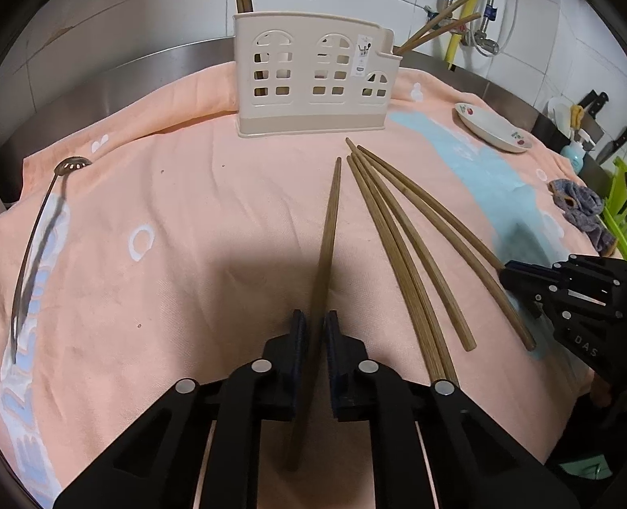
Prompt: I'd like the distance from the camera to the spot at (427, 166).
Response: The camera is 24.4 centimeters from the spot at (427, 166).

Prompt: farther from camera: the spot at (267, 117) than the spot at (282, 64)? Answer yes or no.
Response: yes

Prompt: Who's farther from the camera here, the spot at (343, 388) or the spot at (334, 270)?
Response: I think the spot at (334, 270).

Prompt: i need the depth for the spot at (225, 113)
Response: Its depth is about 28.1 centimeters.

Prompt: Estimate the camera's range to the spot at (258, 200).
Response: Its depth is about 18.0 centimeters.

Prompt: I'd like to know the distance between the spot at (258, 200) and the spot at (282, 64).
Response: ~14.7 centimeters

